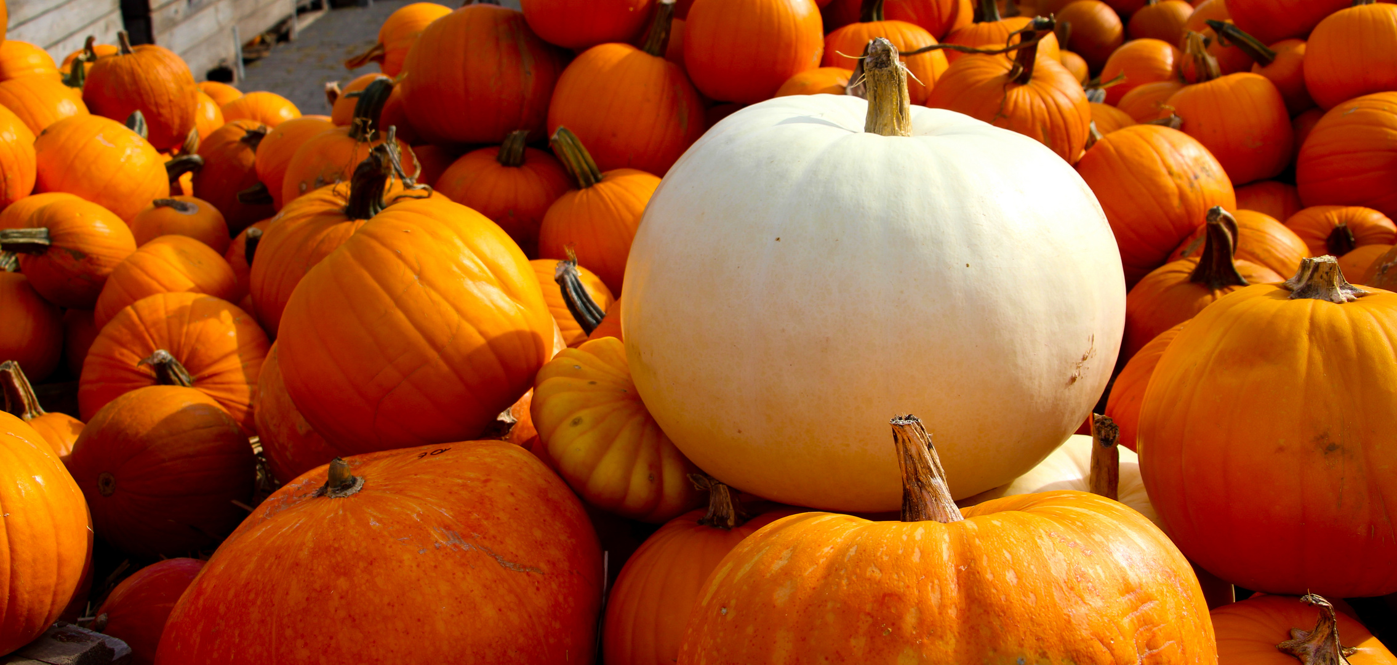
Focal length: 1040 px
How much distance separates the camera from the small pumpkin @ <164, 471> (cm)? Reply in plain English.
Around 113.2 cm.
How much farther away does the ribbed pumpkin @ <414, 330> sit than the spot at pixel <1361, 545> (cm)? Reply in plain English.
The ribbed pumpkin @ <414, 330> is farther by 17.9 cm.
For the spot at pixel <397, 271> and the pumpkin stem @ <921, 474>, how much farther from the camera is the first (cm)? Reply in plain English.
Around 29.3 cm, I think.
